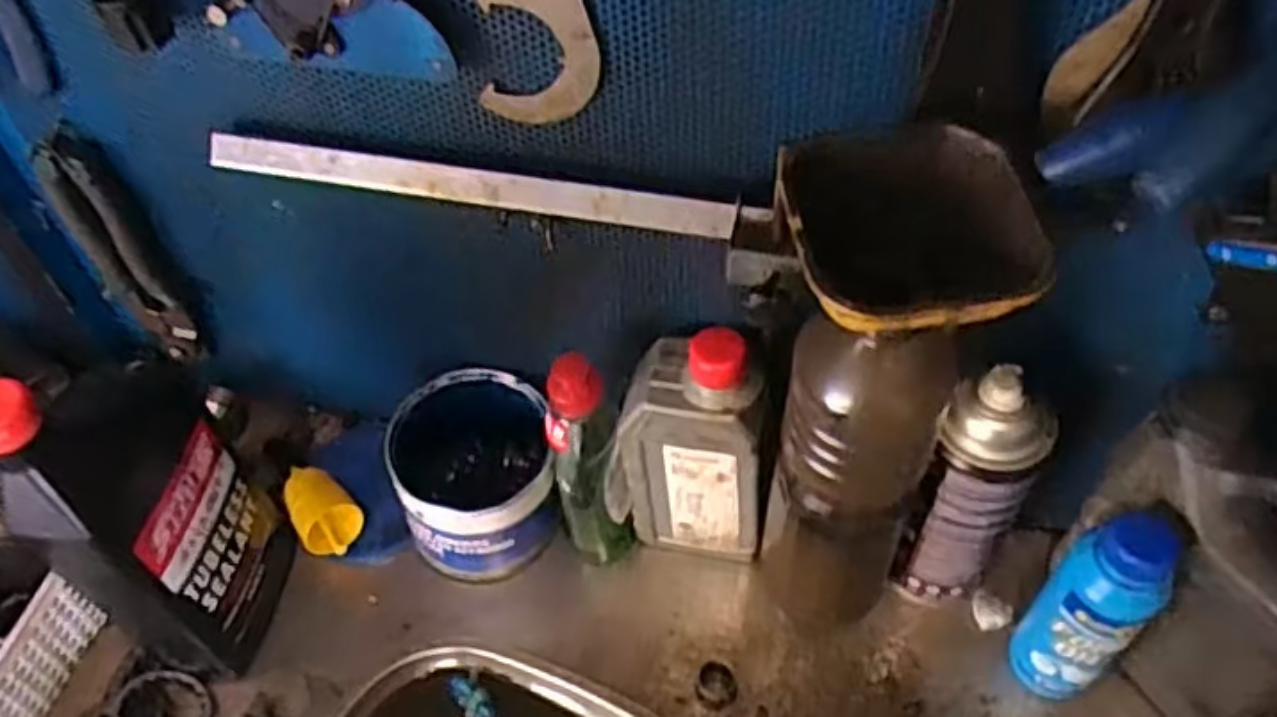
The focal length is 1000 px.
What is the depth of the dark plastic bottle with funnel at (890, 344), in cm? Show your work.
Endpoints: (877, 130), (858, 619)
True span ~ 24.1 cm
Span in pixels = sqrt((877 - 858)**2 + (619 - 130)**2) = 489 px
Distance = focal length * true span / span in pixels = 1000 * 24.1 / 489 = 49.3 cm
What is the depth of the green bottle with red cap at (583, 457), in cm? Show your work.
Endpoints: (569, 350), (603, 563)
True span ~ 12.9 cm
Span in pixels = sqrt((603 - 569)**2 + (563 - 350)**2) = 216 px
Distance = focal length * true span / span in pixels = 1000 * 12.9 / 216 = 59.7 cm
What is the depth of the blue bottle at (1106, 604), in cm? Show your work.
Endpoints: (1171, 520), (1017, 680)
True span ~ 11.8 cm
Span in pixels = sqrt((1171 - 1017)**2 + (680 - 520)**2) = 222 px
Distance = focal length * true span / span in pixels = 1000 * 11.8 / 222 = 53.2 cm
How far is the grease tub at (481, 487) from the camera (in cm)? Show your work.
Endpoints: (472, 366), (472, 582)
True span ~ 13.8 cm
Span in pixels = 582 - 366 = 216 px
Distance = focal length * true span / span in pixels = 1000 * 13.8 / 216 = 63.9 cm
